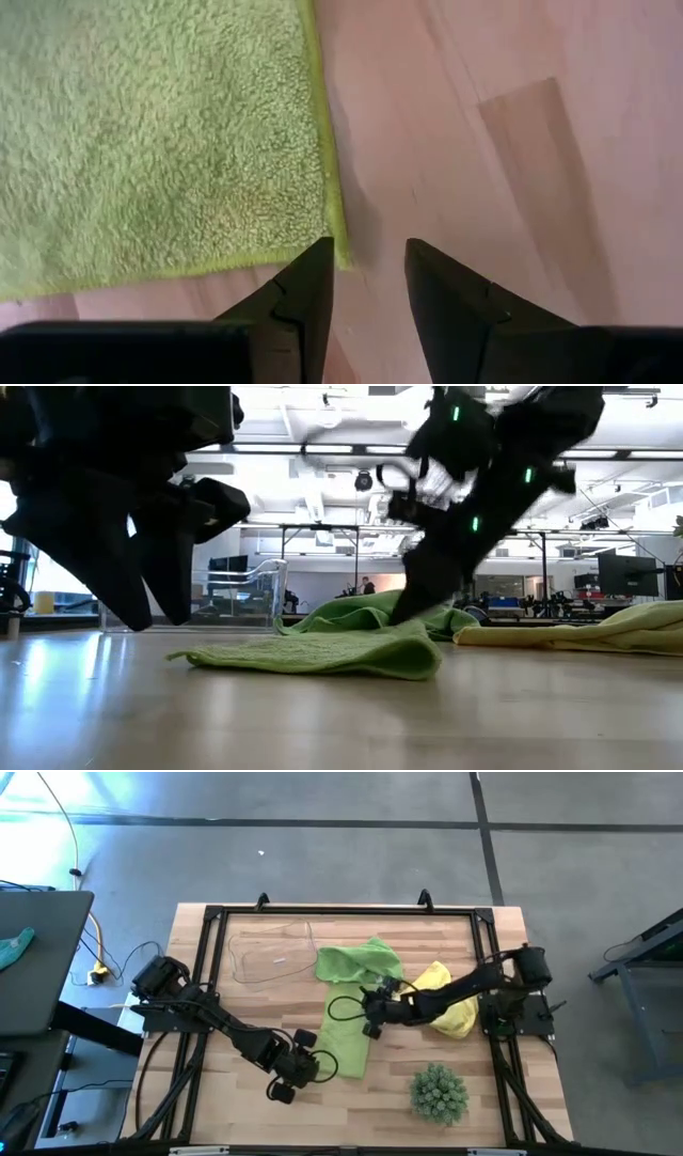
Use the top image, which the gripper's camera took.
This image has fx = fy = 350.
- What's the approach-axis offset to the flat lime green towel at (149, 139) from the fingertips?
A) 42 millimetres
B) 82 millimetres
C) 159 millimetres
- A
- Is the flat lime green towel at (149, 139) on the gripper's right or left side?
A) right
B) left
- B
